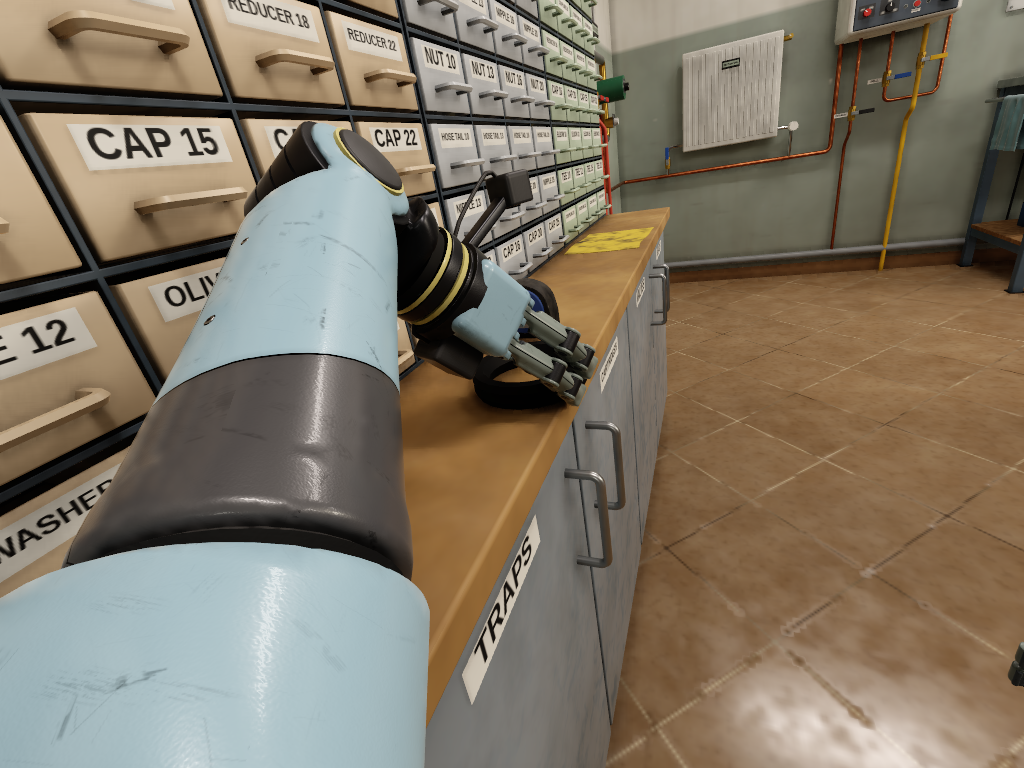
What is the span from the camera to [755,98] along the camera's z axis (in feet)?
8.43

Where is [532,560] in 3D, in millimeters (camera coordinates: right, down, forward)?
(17, 147, 386)

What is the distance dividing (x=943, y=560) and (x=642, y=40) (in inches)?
115.51

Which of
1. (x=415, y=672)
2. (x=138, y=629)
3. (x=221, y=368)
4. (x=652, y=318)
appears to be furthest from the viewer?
(x=652, y=318)

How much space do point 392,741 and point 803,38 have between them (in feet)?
11.23

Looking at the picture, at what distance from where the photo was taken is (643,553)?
3.766ft

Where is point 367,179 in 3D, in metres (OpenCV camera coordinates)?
(-0.070, -0.099, 0.224)

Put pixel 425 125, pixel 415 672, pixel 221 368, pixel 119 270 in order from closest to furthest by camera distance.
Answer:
pixel 415 672 → pixel 221 368 → pixel 119 270 → pixel 425 125

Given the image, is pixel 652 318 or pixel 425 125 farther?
pixel 652 318

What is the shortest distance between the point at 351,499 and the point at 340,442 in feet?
0.05

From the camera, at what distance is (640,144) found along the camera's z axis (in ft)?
9.65

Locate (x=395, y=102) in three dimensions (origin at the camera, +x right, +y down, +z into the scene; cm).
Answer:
(-12.2, -29.5, 48.6)

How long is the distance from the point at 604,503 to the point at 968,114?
329.8cm

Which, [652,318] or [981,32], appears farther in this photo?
[981,32]

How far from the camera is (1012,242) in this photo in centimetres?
216.5

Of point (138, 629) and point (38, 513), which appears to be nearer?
point (138, 629)

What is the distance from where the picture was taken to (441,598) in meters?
0.23

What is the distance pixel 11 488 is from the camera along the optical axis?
0.22m

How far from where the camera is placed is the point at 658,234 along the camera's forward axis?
1116mm

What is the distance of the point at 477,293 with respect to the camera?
0.29 m

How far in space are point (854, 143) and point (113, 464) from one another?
3.44 metres

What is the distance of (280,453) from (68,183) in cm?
25.7

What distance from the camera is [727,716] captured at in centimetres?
80.0
